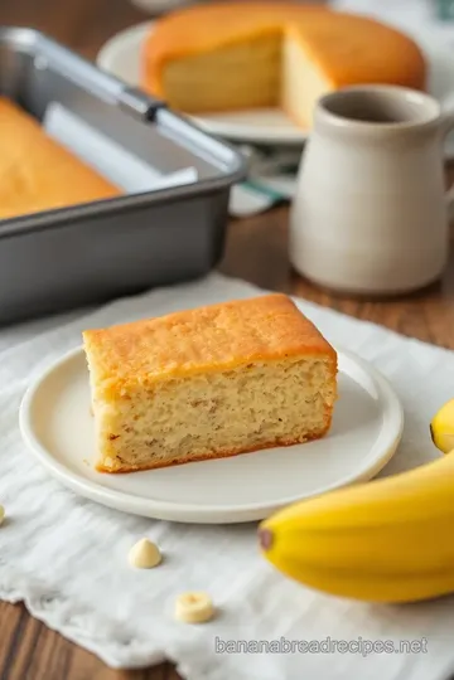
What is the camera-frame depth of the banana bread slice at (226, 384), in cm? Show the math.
Edge pixels: (92, 403), (337, 363)
Actual size across the view: about 10.2 cm
Size in pixels = sqrt((337 - 92)^2 + (403 - 363)^2) = 248 px
Focal length: about 1620 px
Depth = focal length * actual size / size in pixels = 1620 * 10.2 / 248 = 66.6 cm
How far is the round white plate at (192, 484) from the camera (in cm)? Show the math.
Edge pixels: (21, 434), (402, 434)
Actual size across the view: about 15.5 cm
Size in pixels = 402 - 21 = 381 px
Depth = focal length * actual size / size in pixels = 1620 * 15.5 / 381 = 65.9 cm
